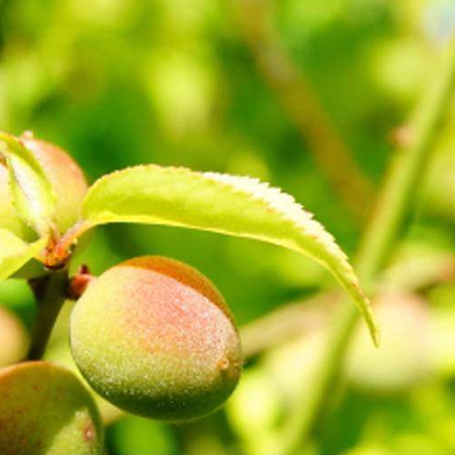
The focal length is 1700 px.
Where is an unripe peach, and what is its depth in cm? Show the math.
Location: (156, 340)
Opposite edges: (86, 290), (230, 392)
Size in pixels = sqrt((230 - 86)**2 + (392 - 290)**2) = 176 px
Physical size ~ 2.6 cm
Distance from the camera = focal length * physical size / size in pixels = 1700 * 2.6 / 176 = 25.1 cm
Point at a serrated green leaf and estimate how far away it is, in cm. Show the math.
Location: (222, 214)
Opposite edges: (100, 179), (348, 259)
Size in pixels = sqrt((348 - 100)**2 + (259 - 179)**2) = 261 px
Physical size ~ 3.6 cm
Distance from the camera = focal length * physical size / size in pixels = 1700 * 3.6 / 261 = 23.4 cm
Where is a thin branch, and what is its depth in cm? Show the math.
Location: (47, 309)
Opposite edges: (33, 360), (57, 268)
Size in pixels = sqrt((57 - 33)**2 + (360 - 268)**2) = 95 px
Physical size ~ 1.5 cm
Distance from the camera = focal length * physical size / size in pixels = 1700 * 1.5 / 95 = 26.8 cm
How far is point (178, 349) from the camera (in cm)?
24.5
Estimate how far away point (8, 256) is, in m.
0.24
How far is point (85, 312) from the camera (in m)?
0.25
